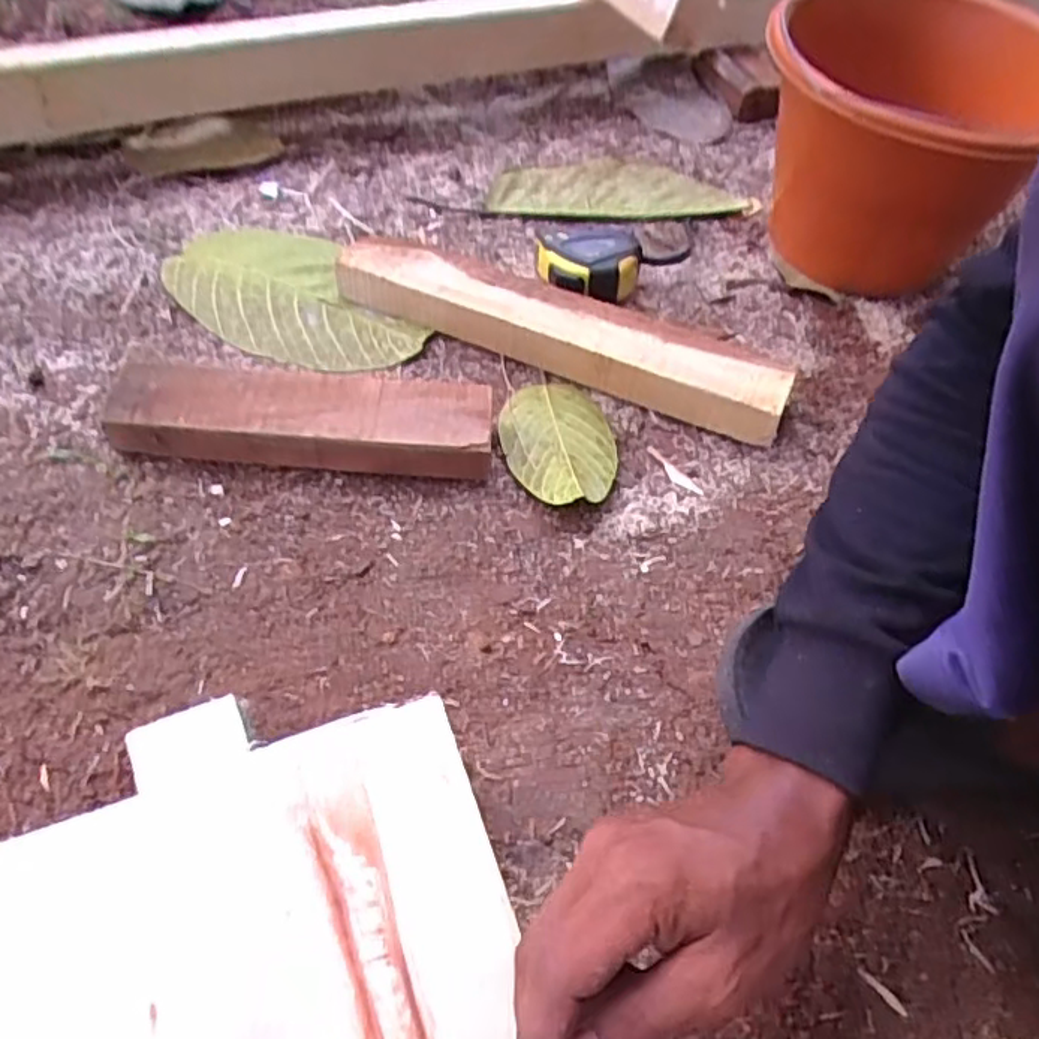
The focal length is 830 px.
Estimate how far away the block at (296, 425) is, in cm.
56.9
